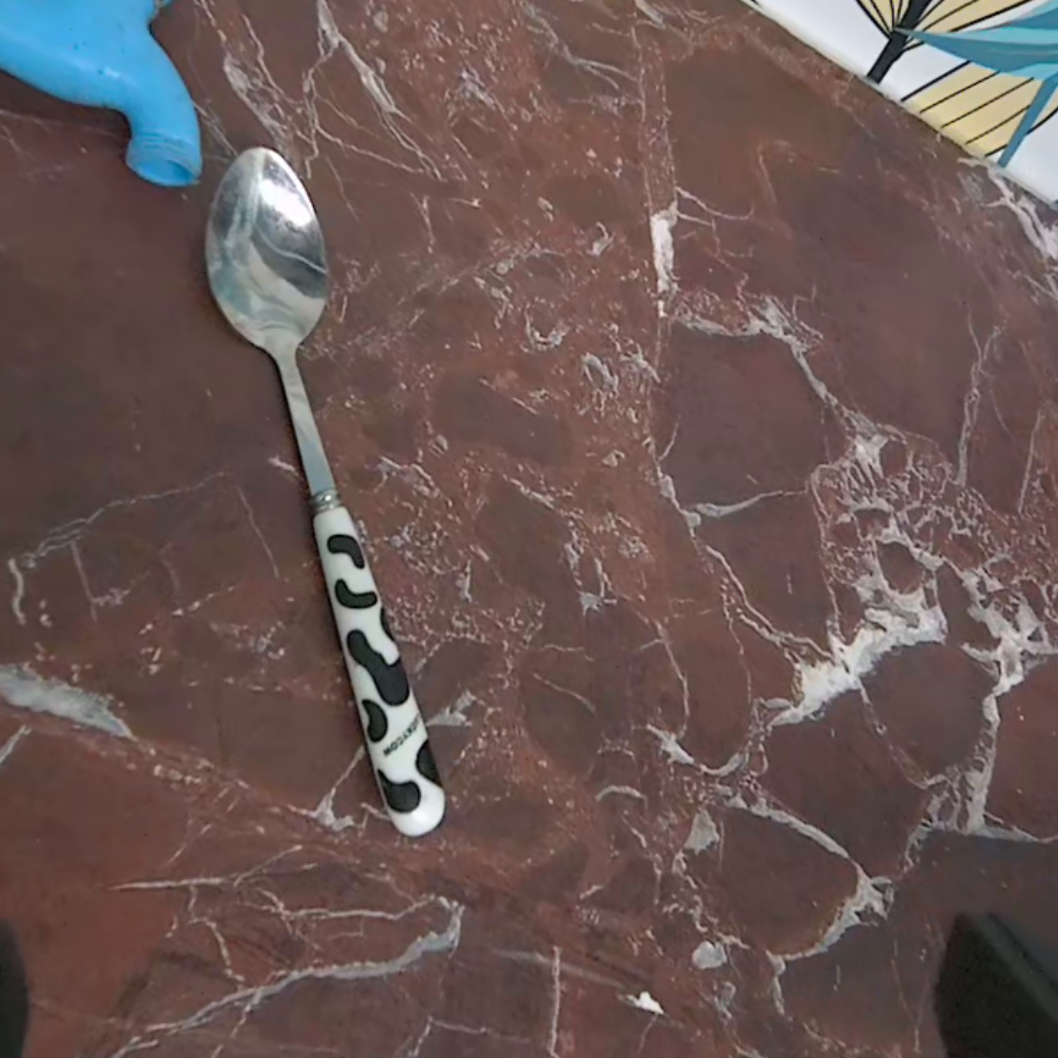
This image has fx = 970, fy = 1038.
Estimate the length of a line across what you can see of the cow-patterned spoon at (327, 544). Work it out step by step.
Physical span ≈ 17.4 cm
Edge pixels: (242, 153), (388, 819)
Span in the image = √((388 − 242)² + (819 − 153)²) = 682 px
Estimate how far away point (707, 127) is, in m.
0.43
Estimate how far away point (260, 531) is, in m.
0.26
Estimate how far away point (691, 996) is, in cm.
28.3
